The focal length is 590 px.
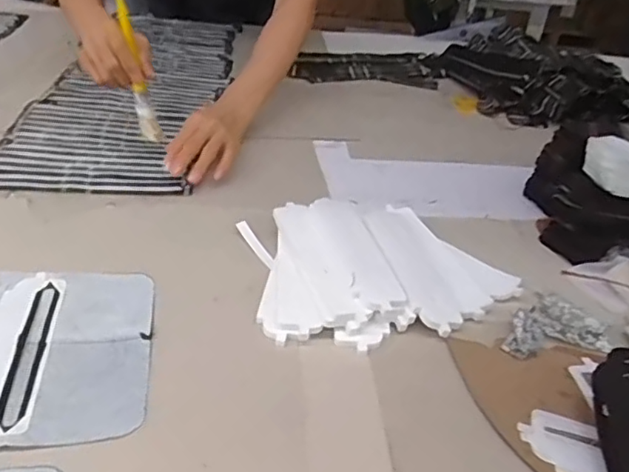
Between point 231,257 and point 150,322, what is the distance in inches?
4.90

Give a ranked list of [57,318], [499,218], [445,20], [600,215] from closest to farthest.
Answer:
[57,318]
[600,215]
[499,218]
[445,20]

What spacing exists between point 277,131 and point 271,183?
281 mm

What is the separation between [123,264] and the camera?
0.599 meters

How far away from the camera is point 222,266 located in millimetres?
608

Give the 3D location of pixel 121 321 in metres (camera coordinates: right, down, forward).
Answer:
(-0.170, 0.075, 0.529)

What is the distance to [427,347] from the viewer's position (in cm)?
52.4

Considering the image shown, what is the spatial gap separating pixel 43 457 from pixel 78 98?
0.660 metres

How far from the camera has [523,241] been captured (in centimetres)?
68.4

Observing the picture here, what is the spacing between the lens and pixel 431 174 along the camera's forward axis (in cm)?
79.1

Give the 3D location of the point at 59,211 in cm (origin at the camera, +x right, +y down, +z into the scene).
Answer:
(-28.4, -2.7, 67.0)

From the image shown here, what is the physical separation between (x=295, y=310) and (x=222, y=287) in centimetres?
8.5

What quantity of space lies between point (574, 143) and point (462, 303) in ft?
0.893

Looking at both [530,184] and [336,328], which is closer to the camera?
[336,328]

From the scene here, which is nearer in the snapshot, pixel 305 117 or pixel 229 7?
pixel 305 117

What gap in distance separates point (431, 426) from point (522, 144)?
640mm

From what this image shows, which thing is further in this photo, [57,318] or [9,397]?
[57,318]

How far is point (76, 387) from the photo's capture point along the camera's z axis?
0.463m

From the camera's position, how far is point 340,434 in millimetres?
444

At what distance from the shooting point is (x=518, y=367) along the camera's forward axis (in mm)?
514

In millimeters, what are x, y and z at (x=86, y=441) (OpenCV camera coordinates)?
(-160, 145, 422)

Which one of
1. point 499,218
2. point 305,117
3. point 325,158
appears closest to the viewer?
point 499,218

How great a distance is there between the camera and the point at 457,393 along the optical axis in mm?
487
